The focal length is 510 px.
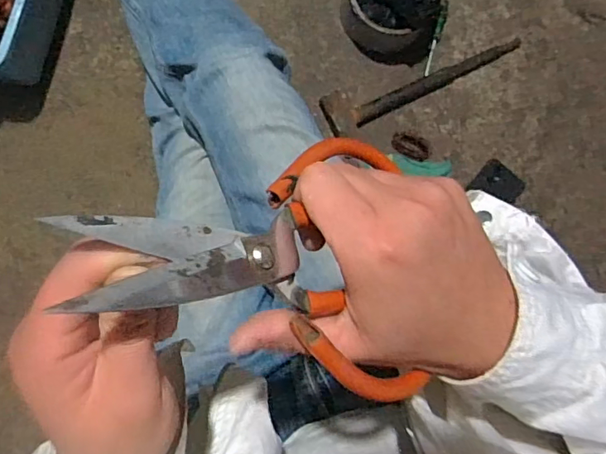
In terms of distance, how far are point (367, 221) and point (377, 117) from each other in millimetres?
661

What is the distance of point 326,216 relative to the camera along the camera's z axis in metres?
0.220

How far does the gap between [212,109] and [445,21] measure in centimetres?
49.2

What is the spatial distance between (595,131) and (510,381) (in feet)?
2.561

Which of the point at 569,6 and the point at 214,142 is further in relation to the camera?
the point at 569,6

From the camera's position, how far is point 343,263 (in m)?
0.219

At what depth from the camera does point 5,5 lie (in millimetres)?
691

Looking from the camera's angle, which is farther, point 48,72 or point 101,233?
point 48,72

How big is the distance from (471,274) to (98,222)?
0.161 meters

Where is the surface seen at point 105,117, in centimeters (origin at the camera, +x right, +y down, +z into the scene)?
(-33.9, -19.0, 83.1)

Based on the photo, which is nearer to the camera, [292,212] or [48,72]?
[292,212]

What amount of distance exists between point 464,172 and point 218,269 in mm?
751

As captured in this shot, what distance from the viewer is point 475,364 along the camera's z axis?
0.796 feet

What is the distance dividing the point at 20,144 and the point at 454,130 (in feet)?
2.428

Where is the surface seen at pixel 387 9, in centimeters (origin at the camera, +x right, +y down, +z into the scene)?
(12.9, -33.6, 76.3)

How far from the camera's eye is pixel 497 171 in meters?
0.856

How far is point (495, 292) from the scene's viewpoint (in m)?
0.243

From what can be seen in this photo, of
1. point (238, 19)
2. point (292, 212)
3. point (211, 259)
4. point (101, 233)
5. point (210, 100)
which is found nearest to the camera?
point (101, 233)

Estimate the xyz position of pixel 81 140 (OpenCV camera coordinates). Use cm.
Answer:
(-38.0, -14.9, 82.9)

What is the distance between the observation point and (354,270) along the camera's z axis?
0.715ft

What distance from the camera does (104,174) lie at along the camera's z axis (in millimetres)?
830

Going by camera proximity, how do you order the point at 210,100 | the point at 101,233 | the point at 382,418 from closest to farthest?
the point at 101,233
the point at 382,418
the point at 210,100

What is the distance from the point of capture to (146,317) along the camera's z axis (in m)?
0.196
